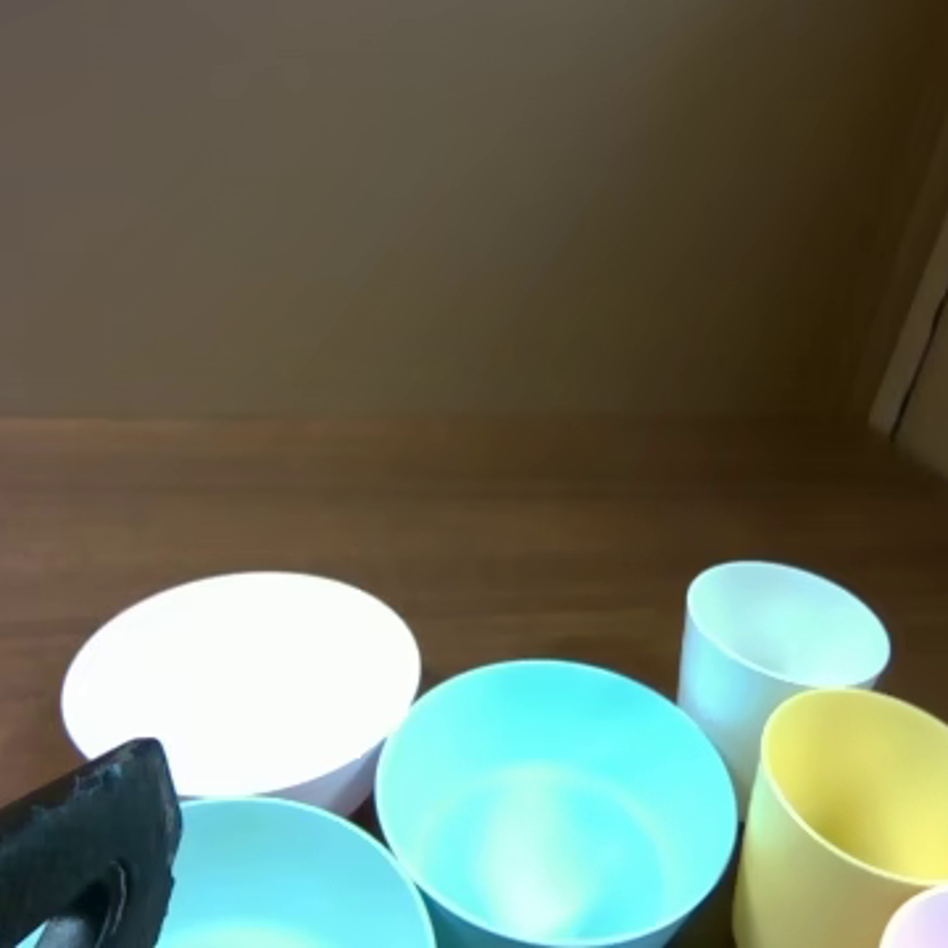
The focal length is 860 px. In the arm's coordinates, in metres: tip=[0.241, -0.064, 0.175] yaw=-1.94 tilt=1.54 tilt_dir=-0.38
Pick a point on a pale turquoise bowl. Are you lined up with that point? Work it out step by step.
Pale turquoise bowl: pixel (554, 857)
Going straight down, the gripper lands: below the picture
Offset right in the picture ≈ 0.011 m
Offset up in the picture ≈ 0.147 m
Picture right, in the arm's axes = (cos(yaw), sin(yaw)) = (cos(-1.94), sin(-1.94)) = (-0.361, -0.933)
Picture up, in the arm's axes = (-sin(yaw), cos(yaw)) = (0.933, -0.361)
Move = offset right × picture right + offset up × picture up = 0.011 × (-0.361, -0.933) + 0.147 × (0.933, -0.361) = (0.133, -0.063) m
New position = tip + move = (0.241, -0.064) + (0.133, -0.063) = (0.374, -0.127) m
Distance to move = √(0.133² + (-0.063)²) = 0.147 m
Lined up (within 0.02 m)? 0.147 ≥ 0.02, so no
